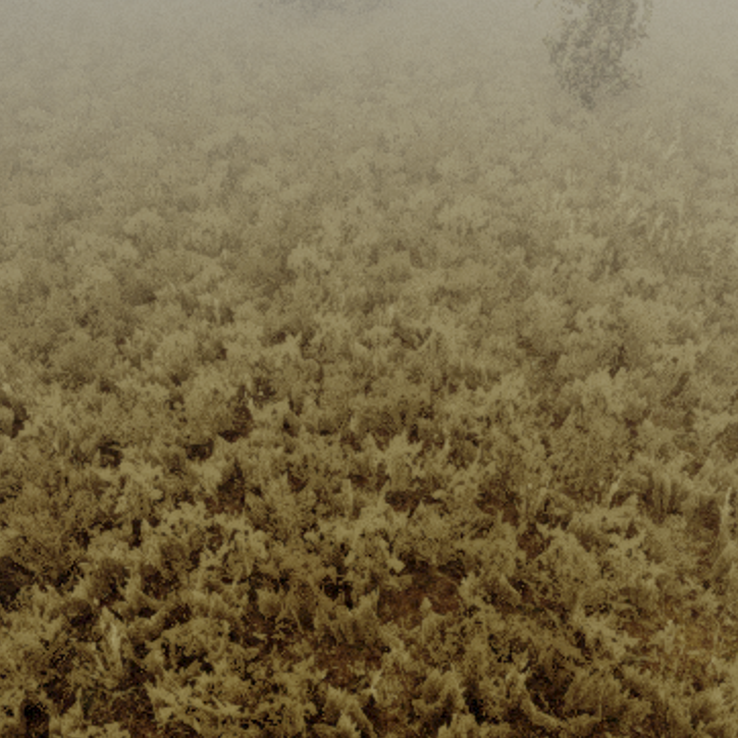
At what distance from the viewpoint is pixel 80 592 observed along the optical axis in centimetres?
476

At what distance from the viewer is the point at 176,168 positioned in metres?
11.7

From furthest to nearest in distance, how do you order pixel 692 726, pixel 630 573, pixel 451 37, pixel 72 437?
pixel 451 37
pixel 72 437
pixel 630 573
pixel 692 726

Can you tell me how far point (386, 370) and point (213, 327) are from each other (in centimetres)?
227

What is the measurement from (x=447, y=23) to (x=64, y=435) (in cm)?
1948

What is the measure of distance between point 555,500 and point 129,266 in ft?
21.1

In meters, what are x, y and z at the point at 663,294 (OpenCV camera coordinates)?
(3.38, -0.85, 7.74)

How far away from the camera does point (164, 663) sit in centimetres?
451

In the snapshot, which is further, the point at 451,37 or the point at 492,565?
the point at 451,37

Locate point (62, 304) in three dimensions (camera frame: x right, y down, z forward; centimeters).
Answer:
(-368, -76, 763)

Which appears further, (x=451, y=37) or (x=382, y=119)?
(x=451, y=37)

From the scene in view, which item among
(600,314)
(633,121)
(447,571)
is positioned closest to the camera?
(447,571)

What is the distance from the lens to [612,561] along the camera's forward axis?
195 inches

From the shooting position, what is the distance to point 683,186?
988cm

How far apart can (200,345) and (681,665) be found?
563cm

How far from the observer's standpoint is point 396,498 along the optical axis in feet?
19.1

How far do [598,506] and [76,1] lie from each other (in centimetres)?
3045

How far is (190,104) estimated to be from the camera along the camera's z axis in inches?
585

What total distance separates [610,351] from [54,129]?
12103 millimetres

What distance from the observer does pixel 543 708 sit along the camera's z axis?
4.35 meters

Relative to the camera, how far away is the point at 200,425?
617 centimetres

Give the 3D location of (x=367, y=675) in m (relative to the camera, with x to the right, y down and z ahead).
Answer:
(-0.02, 2.15, 4.53)
